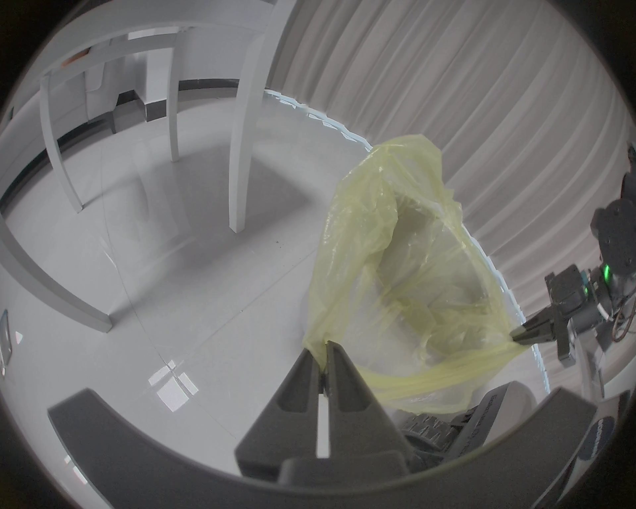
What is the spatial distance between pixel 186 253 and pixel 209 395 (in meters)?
0.26

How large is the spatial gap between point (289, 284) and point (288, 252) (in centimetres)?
7.9

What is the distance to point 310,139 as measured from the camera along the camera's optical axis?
841mm

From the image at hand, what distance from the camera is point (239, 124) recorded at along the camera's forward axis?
18.4 cm

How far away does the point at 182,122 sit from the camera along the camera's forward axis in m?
0.54

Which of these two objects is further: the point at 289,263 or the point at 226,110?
the point at 226,110

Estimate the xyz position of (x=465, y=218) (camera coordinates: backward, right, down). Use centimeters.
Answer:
(-99.0, 107.0, -27.1)

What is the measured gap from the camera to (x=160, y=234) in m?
0.29

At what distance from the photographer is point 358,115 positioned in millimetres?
1052

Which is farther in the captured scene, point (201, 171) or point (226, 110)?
point (226, 110)

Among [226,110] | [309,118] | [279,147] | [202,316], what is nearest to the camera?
[202,316]

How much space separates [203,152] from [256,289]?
0.54m

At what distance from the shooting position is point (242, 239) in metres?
0.36

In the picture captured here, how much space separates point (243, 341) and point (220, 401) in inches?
4.22

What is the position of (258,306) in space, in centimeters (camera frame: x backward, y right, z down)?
(-30.1, -11.1, 9.3)

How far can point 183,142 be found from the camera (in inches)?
18.42

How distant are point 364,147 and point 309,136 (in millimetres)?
508

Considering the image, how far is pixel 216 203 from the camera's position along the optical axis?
386mm

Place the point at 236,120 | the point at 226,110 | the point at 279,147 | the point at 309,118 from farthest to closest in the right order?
the point at 309,118
the point at 226,110
the point at 279,147
the point at 236,120

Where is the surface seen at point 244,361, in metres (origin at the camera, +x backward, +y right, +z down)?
(-0.241, -0.121, 0.173)

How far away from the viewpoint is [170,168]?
38.6 cm

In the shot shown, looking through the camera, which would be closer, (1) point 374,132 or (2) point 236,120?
(2) point 236,120

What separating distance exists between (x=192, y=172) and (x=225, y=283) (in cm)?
37.8
